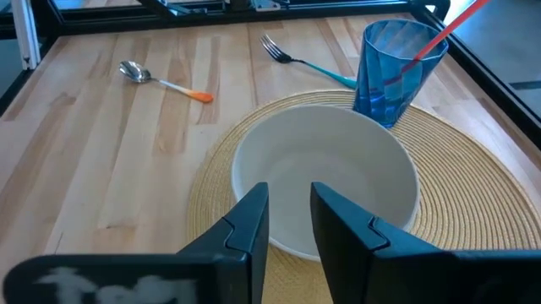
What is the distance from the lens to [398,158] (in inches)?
10.51

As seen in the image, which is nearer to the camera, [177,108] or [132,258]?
[132,258]

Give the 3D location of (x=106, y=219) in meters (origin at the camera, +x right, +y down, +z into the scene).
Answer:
(-0.174, 0.074, 0.294)

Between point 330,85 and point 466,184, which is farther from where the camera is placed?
point 330,85

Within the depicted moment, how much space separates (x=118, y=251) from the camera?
0.272 metres

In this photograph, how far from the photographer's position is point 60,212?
300mm

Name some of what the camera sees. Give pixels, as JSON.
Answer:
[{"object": "bowl", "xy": [325, 181]}]

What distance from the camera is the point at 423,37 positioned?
32.0 cm

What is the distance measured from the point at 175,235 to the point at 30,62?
435mm

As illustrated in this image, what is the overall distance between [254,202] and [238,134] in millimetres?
286

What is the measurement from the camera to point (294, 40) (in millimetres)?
517

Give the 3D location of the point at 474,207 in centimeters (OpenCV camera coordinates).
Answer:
(22.3, 6.1, 29.4)

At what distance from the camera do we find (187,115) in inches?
15.50

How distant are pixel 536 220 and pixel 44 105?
25.35 inches

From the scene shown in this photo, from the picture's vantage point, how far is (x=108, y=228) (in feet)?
0.947

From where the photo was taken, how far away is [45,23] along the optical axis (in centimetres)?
51.0

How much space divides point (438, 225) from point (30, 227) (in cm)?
42.9

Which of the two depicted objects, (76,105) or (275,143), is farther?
(76,105)
